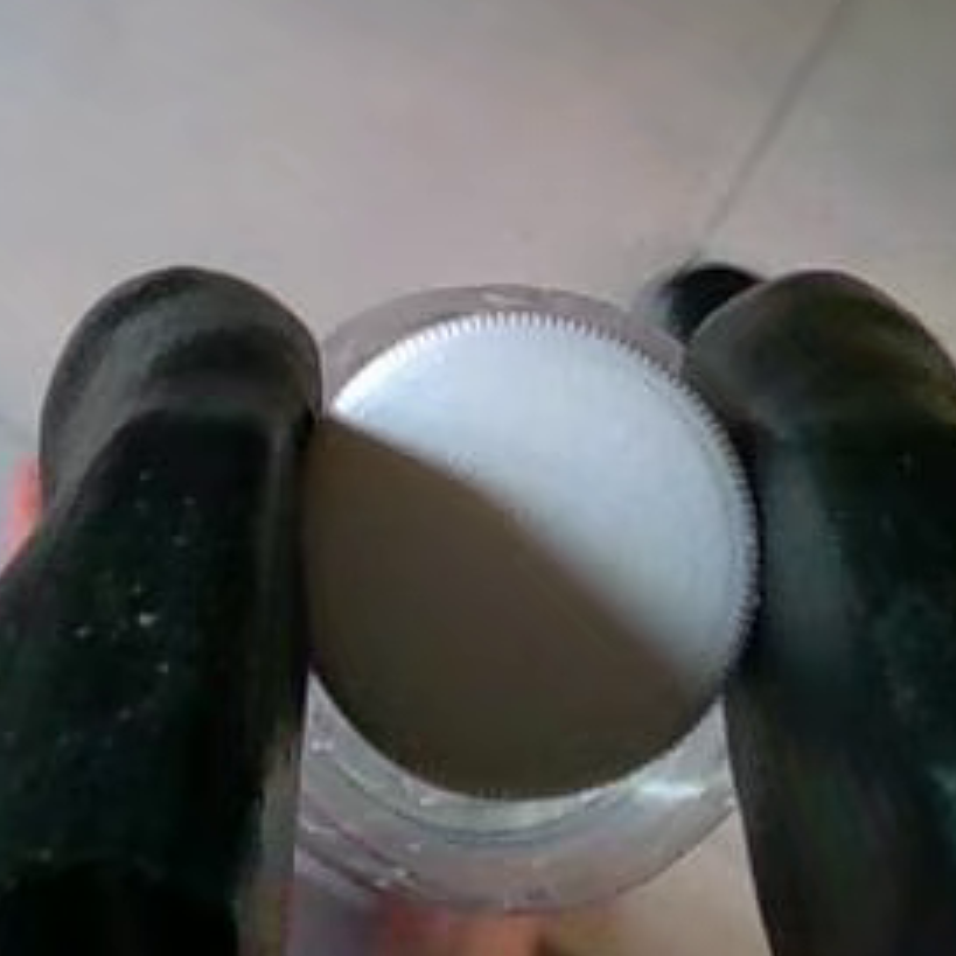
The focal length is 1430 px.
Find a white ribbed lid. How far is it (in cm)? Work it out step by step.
Position in the image: (527, 502)
Endpoints: (530, 313), (530, 793)
Apparent size = 793 - 313 = 480 px
Physical size ≈ 2.7 cm
Depth = focal length · physical size / apparent size = 1430 · 2.7 / 480 = 8.0 cm
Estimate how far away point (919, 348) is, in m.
0.087
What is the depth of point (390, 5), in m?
0.620
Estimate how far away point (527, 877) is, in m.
0.108
